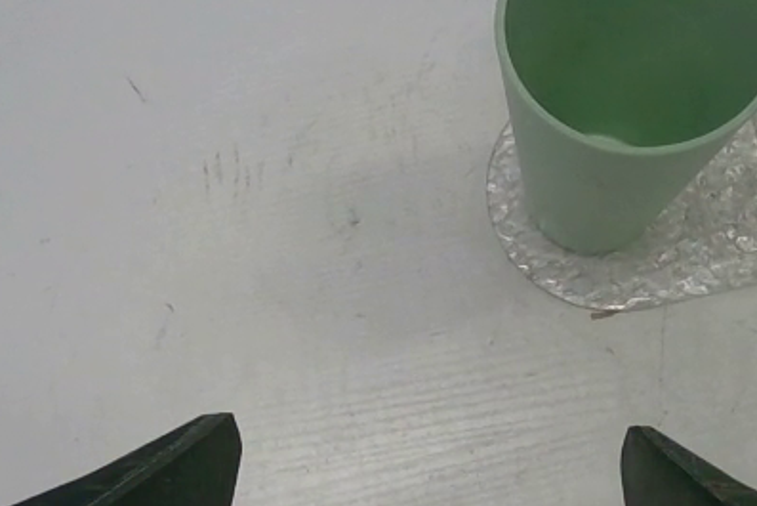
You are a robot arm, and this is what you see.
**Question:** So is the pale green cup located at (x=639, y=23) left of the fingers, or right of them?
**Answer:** right

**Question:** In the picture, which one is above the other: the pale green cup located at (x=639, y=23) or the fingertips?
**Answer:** the pale green cup located at (x=639, y=23)

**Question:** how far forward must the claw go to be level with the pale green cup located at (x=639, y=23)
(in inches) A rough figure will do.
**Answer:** 7

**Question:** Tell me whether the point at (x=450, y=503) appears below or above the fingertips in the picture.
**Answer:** below

